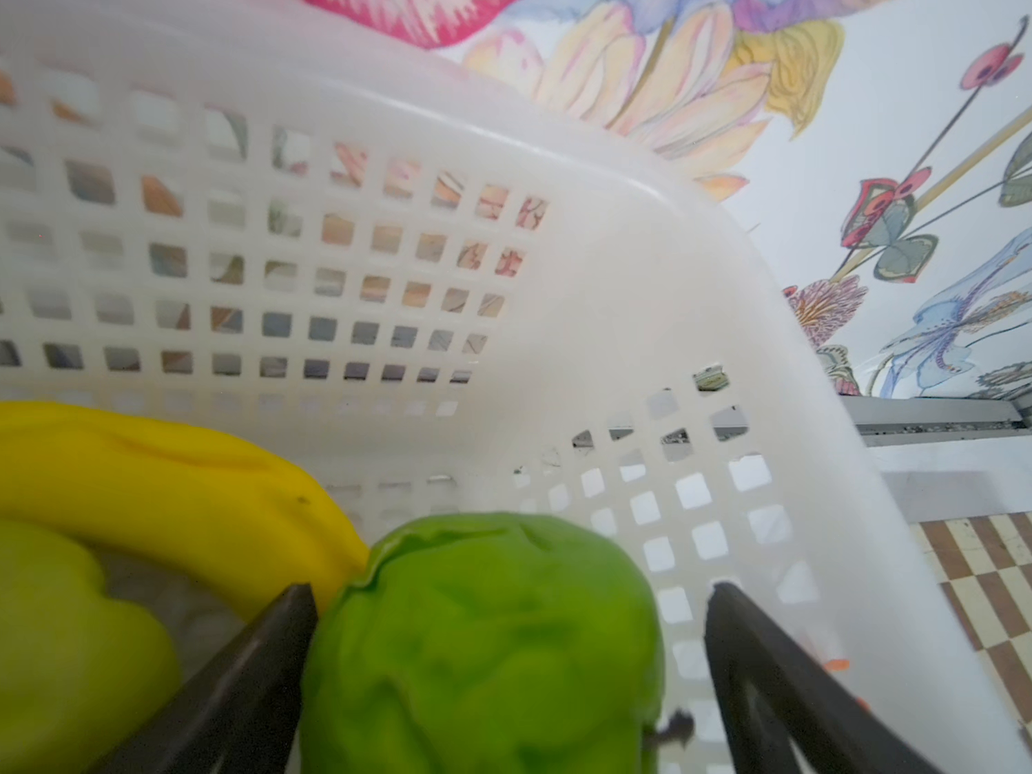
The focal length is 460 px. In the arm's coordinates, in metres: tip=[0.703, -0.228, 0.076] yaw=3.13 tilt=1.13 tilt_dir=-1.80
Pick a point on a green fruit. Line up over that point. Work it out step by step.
Green fruit: at (484, 657)
Going straight down, the gripper lands at: (508, 617)
Gap right in the image ≈ -0.013 m
Gap up in the image ≈ -0.008 m
Image right, in the arm's axes = (cos(yaw), sin(yaw)) = (cos(3.13), sin(3.13)) = (-1.000, 0.012)
Image up, in the arm's axes = (-sin(yaw), cos(yaw)) = (-0.012, -1.000)
Move = gap right × image right + gap up × image up = -0.013 × (-1.000, 0.012) + (-0.008) × (-0.012, -1.000) = (0.013, 0.008) m
Goal = tip + move = (0.703, -0.228) + (0.013, 0.008) = (0.716, -0.220) m
Distance to move = √(0.013² + 0.008²) = 0.015 m
Lined up already (within 0.02 m)? 0.015 < 0.02, so yes
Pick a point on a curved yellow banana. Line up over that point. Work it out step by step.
Curved yellow banana: at (167, 491)
Going straight down, the gripper lands at: (508, 617)
Gap right in the image ≈ -0.067 m
Gap up in the image ≈ 0.018 m
Image right, in the arm's axes = (cos(yaw), sin(yaw)) = (cos(3.13), sin(3.13)) = (-1.000, 0.012)
Image up, in the arm's axes = (-sin(yaw), cos(yaw)) = (-0.012, -1.000)
Move = gap right × image right + gap up × image up = -0.067 × (-1.000, 0.012) + 0.018 × (-0.012, -1.000) = (0.067, -0.019) m
Goal = tip + move = (0.703, -0.228) + (0.067, -0.019) = (0.770, -0.247) m
Distance to move = √(0.067² + (-0.019)²) = 0.070 m
Lined up already (within 0.02 m)? 0.070 ≥ 0.02, so no
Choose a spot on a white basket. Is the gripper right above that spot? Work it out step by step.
White basket: at (640, 296)
Going straight down, the gripper lands at: (508, 617)
Gap right in the image ≈ 0.023 m
Gap up in the image ≈ 0.065 m
Image right, in the arm's axes = (cos(yaw), sin(yaw)) = (cos(3.13), sin(3.13)) = (-1.000, 0.012)
Image up, in the arm's axes = (-sin(yaw), cos(yaw)) = (-0.012, -1.000)
Move = gap right × image right + gap up × image up = 0.023 × (-1.000, 0.012) + 0.065 × (-0.012, -1.000) = (-0.024, -0.065) m
Goal = tip + move = (0.703, -0.228) + (-0.024, -0.065) = (0.679, -0.293) m
Distance to move = √((-0.024)² + (-0.065)²) = 0.069 m
Lined up (within 0.02 m)? 0.069 ≥ 0.02, so no
